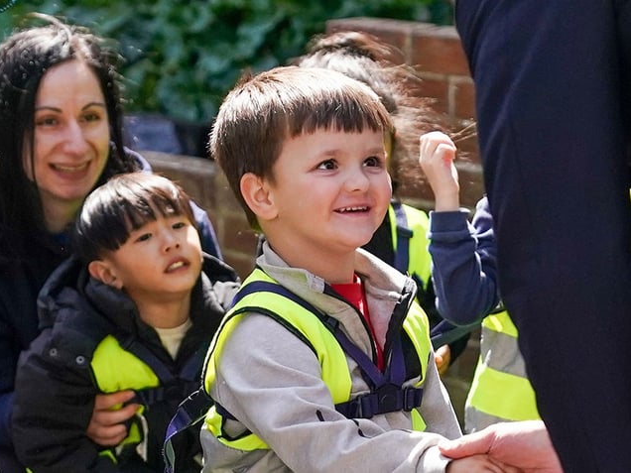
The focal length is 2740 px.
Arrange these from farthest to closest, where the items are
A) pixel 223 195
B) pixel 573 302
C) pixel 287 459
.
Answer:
pixel 223 195, pixel 287 459, pixel 573 302

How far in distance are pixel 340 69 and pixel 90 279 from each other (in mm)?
884

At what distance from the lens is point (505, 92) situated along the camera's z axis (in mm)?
3208

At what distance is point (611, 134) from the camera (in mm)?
3143

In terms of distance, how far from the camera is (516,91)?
3174 mm

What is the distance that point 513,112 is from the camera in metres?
3.17

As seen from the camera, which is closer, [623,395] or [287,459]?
[623,395]

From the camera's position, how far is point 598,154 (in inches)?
123

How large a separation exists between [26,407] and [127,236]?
485mm

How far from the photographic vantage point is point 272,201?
5.21m

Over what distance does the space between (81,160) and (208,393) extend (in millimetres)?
2315

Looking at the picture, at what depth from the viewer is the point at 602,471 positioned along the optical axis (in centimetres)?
314

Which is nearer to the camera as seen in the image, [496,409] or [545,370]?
[545,370]

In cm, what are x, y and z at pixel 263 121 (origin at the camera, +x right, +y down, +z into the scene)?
(-10, -22, 518)

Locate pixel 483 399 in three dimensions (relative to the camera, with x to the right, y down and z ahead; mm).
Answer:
(422, 408, 6872)

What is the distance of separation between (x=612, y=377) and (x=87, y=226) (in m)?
3.77

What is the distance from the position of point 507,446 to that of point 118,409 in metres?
2.48

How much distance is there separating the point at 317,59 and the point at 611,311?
437cm

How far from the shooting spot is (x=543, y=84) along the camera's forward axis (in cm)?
316

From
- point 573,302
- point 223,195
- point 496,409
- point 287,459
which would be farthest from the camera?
point 223,195

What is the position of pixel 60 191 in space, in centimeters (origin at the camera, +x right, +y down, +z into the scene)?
(-68, -12, 728)

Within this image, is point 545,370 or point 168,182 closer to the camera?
point 545,370

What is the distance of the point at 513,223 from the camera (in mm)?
3193
